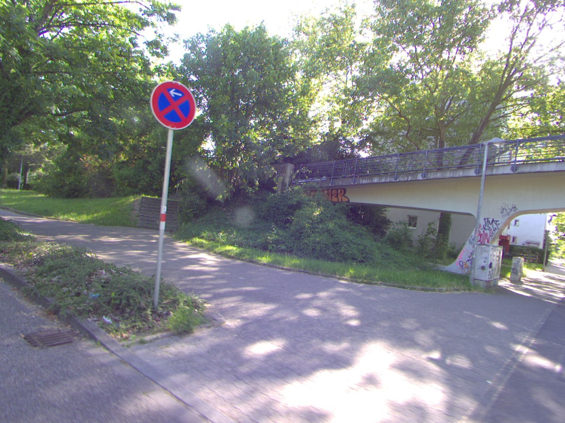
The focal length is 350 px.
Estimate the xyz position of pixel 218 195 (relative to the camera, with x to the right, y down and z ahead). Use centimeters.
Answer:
(-370, -90, 2007)

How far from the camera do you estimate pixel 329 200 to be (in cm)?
1972

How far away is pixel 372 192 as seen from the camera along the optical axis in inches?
717

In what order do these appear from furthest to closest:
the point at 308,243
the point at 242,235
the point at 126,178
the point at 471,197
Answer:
1. the point at 126,178
2. the point at 471,197
3. the point at 242,235
4. the point at 308,243

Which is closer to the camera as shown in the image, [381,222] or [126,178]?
[126,178]

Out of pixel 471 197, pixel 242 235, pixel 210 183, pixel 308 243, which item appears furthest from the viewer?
pixel 210 183

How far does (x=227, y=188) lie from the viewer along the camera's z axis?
18656 mm

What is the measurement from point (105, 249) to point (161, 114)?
6.29 m

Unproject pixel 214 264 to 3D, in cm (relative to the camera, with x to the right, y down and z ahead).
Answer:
(-181, 136, 928)

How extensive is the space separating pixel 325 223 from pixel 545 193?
8764 mm

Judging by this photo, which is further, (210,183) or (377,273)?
(210,183)

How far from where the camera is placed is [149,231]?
1575 cm

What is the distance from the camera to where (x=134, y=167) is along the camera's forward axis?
24605 mm

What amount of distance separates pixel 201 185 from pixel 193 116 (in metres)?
14.6

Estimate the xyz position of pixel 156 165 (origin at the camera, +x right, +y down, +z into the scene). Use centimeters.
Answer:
(-792, -279, 2206)

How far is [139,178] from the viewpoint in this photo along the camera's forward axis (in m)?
21.9

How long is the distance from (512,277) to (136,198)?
64.2 feet

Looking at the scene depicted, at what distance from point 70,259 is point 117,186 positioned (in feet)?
57.2

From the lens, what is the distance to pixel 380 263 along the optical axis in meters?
12.3

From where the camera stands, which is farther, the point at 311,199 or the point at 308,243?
the point at 311,199

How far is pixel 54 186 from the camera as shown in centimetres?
2421

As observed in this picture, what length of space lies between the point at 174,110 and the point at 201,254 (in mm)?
6815

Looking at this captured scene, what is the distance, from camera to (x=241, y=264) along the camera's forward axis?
9869 millimetres
